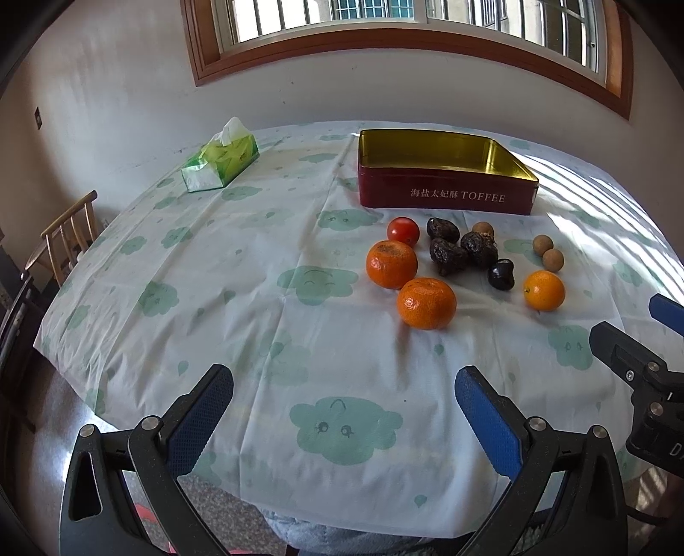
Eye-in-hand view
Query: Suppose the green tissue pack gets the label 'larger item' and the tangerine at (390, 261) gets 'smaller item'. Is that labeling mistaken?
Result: No.
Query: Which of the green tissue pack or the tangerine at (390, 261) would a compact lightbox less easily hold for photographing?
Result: The green tissue pack.
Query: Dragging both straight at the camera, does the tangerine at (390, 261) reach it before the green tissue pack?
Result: Yes.
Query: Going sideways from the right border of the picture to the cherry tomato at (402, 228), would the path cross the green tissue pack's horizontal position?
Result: No.
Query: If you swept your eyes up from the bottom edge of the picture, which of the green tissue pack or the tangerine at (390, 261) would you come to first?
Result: The tangerine.
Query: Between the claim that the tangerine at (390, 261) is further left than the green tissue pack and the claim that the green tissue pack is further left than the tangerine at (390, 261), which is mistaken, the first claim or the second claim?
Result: The first claim.
